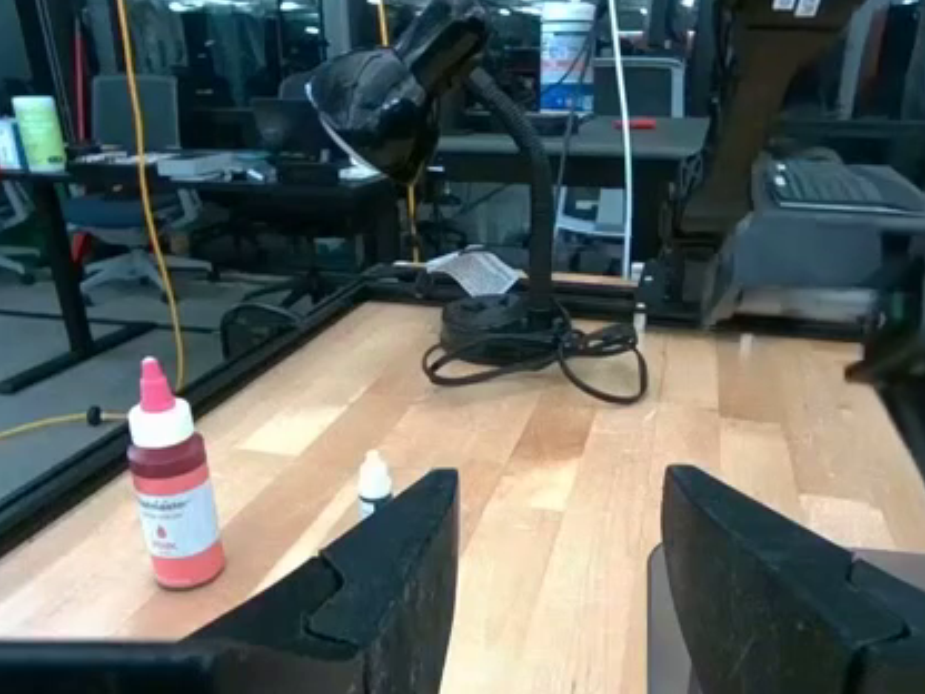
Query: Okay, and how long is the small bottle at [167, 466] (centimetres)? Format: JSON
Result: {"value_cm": 11.8}
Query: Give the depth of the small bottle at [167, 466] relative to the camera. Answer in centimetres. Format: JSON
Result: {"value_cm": 34.0}
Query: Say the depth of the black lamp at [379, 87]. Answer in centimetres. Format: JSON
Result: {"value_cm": 60.9}
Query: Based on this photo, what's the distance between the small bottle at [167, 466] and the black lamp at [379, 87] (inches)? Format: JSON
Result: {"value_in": 15.7}
